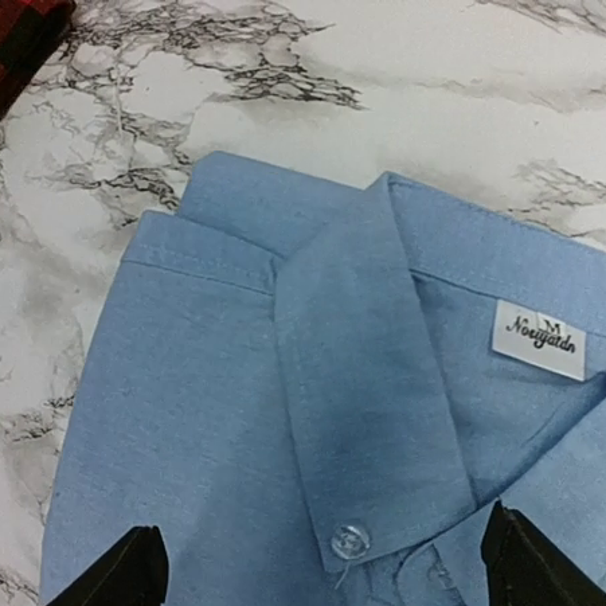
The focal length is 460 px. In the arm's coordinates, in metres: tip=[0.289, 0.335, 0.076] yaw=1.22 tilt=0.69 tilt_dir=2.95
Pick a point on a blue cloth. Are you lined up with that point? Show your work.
Blue cloth: at (296, 382)
Going straight down, the gripper lands at: (331, 519)
Offset right in the image ≈ -0.010 m
Offset up in the image ≈ 0.042 m
Image right, in the arm's axes = (cos(yaw), sin(yaw)) = (cos(1.22), sin(1.22)) = (0.344, 0.939)
Image up, in the arm's axes = (-sin(yaw), cos(yaw)) = (-0.939, 0.344)
Move = offset right × image right + offset up × image up = -0.010 × (0.344, 0.939) + 0.042 × (-0.939, 0.344) = (-0.043, 0.005) m
Goal = tip + move = (0.289, 0.335) + (-0.043, 0.005) = (0.246, 0.340) m
Distance to move = √((-0.043)² + 0.005²) = 0.043 m
Lined up (within 0.02 m)? 0.043 ≥ 0.02, so no
